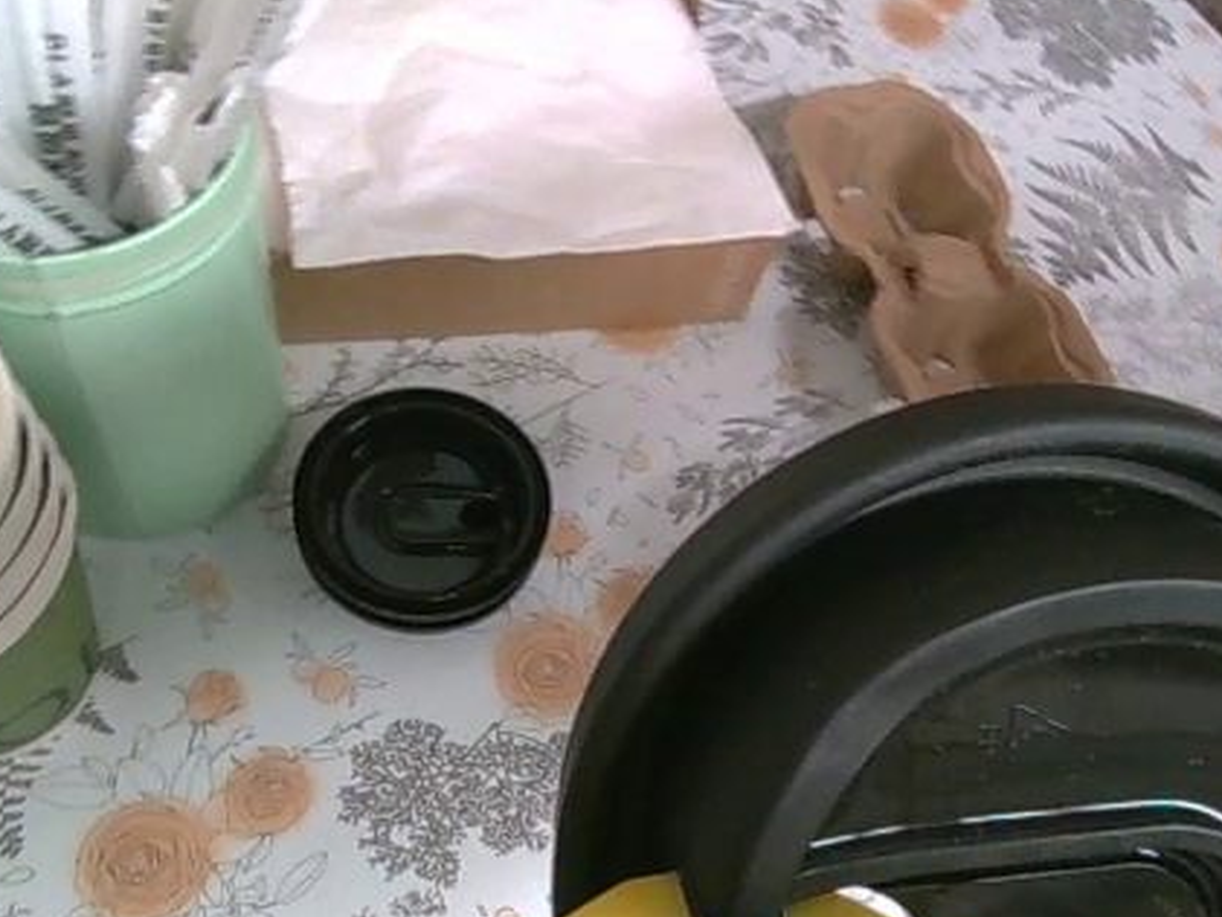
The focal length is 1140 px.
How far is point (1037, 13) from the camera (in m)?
0.69
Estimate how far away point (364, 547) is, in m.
0.41
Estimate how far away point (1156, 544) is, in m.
0.09
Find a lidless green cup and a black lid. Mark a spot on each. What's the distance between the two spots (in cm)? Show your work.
Lidless green cup: at (140, 343), depth: about 31.3 cm
Black lid: at (419, 488), depth: about 42.2 cm
Offset in the image plane: about 6.2 cm
Depth offset = 42.2 - 31.3 = 10.9 cm
Distance = sqrt(offset in the image plane^2 + depth offset^2) = sqrt(6.2^2 + 10.9^2) = 12.5 cm
